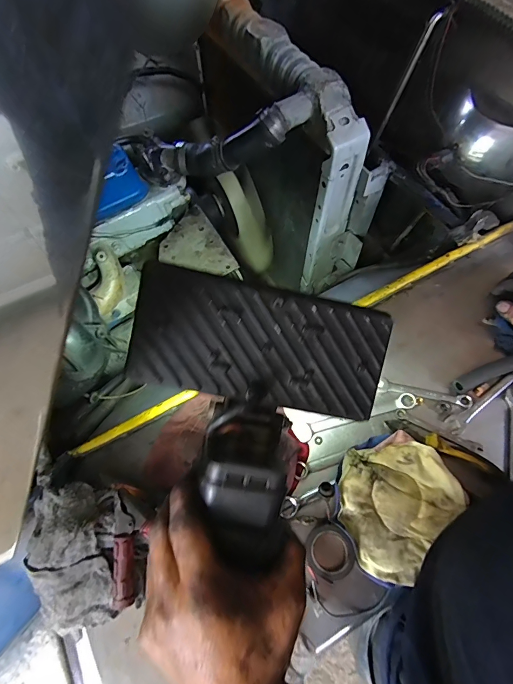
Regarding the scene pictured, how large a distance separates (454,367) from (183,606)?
0.464 meters

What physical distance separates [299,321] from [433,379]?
31.0 cm

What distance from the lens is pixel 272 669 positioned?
0.225 meters

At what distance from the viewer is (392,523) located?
0.428m

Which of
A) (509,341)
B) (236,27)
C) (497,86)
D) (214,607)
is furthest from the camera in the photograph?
(236,27)

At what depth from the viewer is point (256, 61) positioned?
2.294 feet

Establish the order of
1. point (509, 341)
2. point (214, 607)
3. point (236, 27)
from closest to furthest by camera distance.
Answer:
point (214, 607) → point (509, 341) → point (236, 27)

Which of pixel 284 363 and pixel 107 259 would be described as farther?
pixel 107 259

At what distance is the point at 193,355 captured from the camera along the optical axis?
29.4cm

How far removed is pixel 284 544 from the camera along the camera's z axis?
26.6 cm

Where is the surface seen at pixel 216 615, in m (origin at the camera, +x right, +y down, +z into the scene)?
(-0.024, 0.162, 0.216)

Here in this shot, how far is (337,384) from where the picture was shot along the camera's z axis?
0.312m

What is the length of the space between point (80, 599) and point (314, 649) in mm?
259

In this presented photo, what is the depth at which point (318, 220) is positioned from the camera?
2.455 ft

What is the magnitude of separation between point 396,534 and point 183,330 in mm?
348

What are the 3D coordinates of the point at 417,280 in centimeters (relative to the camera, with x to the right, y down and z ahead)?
(25.6, -9.8, 58.0)

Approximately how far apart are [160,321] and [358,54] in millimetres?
733

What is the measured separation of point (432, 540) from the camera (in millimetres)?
425

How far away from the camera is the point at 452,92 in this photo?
644 mm

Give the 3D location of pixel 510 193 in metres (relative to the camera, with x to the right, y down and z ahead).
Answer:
(0.431, -0.252, 0.620)

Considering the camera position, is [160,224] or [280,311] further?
[160,224]

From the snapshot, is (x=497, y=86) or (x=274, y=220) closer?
(x=497, y=86)

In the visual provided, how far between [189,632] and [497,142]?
0.759 meters
